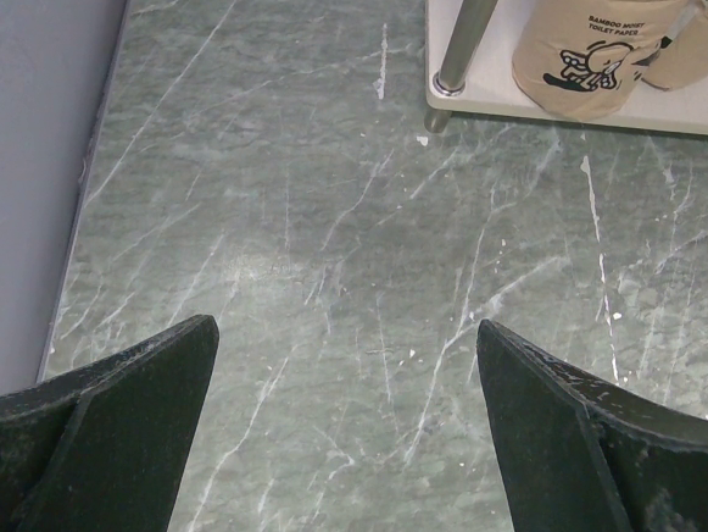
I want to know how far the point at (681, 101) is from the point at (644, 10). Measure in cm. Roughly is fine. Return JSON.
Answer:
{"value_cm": 17}
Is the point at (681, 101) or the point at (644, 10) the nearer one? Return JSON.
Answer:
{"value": "point at (644, 10)"}
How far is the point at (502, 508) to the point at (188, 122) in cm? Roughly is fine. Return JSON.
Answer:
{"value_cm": 46}
